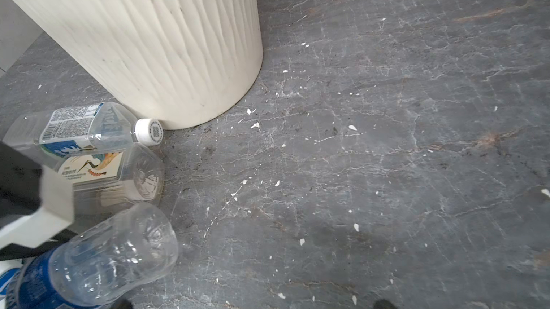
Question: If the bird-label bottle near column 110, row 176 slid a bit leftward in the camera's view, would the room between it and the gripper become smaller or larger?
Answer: larger

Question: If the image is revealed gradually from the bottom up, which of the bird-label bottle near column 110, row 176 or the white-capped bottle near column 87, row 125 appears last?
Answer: the white-capped bottle

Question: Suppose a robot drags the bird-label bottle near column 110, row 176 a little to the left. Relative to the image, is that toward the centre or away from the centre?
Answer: away from the centre

